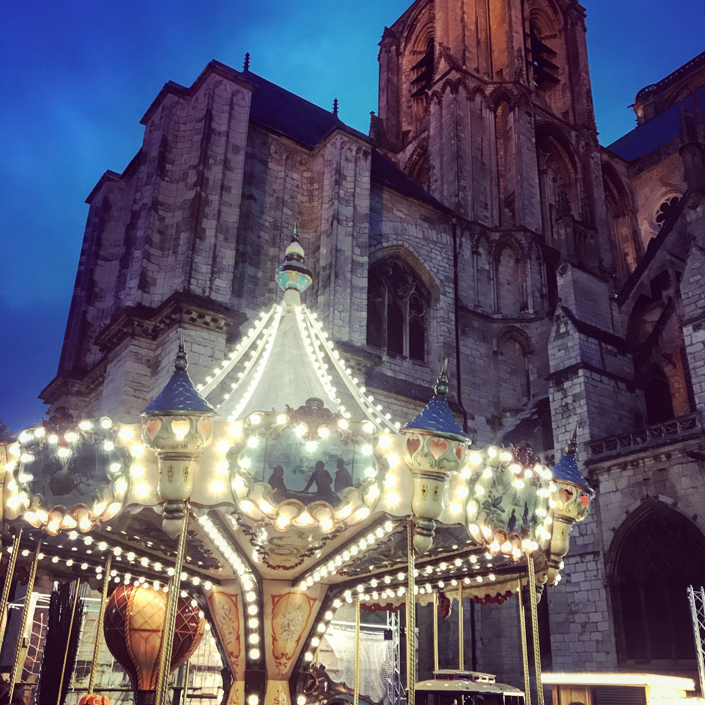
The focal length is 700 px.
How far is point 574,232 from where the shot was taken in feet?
58.2

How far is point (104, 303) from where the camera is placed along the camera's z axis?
17734 mm

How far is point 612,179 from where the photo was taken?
2645 cm

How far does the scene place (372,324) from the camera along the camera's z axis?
17.2m

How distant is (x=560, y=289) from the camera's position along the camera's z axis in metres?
16.8

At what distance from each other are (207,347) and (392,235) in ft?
22.3

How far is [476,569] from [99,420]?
498cm

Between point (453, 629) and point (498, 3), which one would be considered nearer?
point (453, 629)

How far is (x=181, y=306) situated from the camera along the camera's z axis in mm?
12953

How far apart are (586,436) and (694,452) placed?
257 cm

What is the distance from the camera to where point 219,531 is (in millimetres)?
6660

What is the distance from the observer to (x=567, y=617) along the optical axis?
13.5 meters

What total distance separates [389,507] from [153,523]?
2.47 m

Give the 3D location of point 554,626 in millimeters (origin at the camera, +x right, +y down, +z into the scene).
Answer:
(3910, 5306, 13609)

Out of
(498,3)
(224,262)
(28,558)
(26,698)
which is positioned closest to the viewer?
(28,558)

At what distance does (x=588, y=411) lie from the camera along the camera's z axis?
1478 centimetres

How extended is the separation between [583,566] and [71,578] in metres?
9.45

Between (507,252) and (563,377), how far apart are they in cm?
606

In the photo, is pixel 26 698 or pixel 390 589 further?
pixel 26 698

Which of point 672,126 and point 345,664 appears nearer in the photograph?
point 345,664

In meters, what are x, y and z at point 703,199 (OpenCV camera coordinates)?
(7.69, -3.35, 15.36)

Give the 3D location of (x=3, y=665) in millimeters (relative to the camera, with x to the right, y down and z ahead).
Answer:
(-7979, 7153, 16062)

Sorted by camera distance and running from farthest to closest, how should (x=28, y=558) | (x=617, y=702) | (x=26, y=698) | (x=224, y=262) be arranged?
1. (x=224, y=262)
2. (x=26, y=698)
3. (x=617, y=702)
4. (x=28, y=558)
